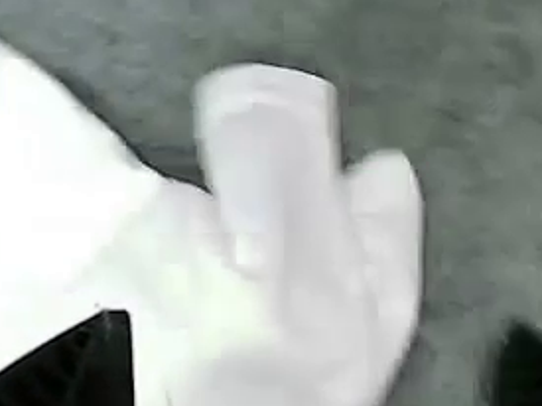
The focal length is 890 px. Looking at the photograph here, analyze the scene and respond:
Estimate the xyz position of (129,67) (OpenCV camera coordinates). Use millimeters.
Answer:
(-45, -43, 280)

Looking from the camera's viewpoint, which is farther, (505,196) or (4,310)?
(505,196)

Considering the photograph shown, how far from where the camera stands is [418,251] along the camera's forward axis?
298mm

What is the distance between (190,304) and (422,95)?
0.10 m

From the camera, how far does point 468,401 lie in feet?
1.01

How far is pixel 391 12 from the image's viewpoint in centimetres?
29.7

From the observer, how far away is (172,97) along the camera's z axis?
0.927 ft

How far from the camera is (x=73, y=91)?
276mm

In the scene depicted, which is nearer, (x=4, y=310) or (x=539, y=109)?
(x=4, y=310)

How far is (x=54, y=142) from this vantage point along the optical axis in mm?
262

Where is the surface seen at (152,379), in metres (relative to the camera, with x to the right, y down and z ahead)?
(-0.036, 0.053, 0.270)

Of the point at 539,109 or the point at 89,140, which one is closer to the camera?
the point at 89,140

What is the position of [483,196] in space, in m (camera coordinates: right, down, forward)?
(0.069, -0.002, 0.306)

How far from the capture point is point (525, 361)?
0.12 meters

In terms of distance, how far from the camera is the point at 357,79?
0.29 meters

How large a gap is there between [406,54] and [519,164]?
53mm

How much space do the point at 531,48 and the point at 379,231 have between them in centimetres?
8.0

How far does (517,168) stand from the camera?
0.31m

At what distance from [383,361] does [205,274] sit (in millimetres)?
65

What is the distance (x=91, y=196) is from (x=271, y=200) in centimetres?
5.5

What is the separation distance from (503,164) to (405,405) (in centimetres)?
8.6
